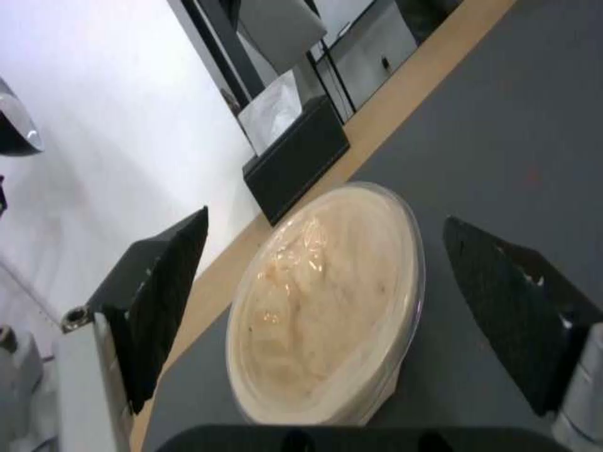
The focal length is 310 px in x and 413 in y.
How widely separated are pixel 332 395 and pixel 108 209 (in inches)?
26.46

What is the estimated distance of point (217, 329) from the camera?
0.445 meters

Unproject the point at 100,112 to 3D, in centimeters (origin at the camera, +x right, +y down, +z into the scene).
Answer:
(-41.1, -17.9, 62.0)

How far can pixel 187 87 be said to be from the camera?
64.9cm

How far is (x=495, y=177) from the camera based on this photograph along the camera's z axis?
268 millimetres

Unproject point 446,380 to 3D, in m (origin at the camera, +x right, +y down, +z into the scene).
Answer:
(0.089, 0.070, 0.186)

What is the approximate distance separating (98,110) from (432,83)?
64.7 centimetres

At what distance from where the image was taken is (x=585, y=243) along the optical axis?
0.599 ft

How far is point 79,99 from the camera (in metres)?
0.608

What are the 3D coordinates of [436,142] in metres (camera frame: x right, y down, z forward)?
(0.167, -0.079, 0.375)

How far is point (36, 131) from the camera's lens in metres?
0.517

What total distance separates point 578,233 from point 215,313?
0.447 meters

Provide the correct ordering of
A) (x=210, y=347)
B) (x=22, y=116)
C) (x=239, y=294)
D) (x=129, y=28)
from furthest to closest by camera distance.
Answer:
(x=129, y=28), (x=22, y=116), (x=210, y=347), (x=239, y=294)

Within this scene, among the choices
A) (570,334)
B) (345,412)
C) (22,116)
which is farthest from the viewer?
(22,116)

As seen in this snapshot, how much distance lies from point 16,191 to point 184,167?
1.077 ft

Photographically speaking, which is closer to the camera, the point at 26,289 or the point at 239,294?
the point at 239,294

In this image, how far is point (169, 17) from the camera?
62.5 cm

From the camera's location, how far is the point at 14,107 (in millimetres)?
483

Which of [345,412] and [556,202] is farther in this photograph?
[556,202]

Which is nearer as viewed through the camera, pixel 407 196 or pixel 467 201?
pixel 467 201

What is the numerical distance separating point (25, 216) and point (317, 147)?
0.605m

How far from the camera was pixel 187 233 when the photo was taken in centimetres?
10.6

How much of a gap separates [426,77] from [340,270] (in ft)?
1.367
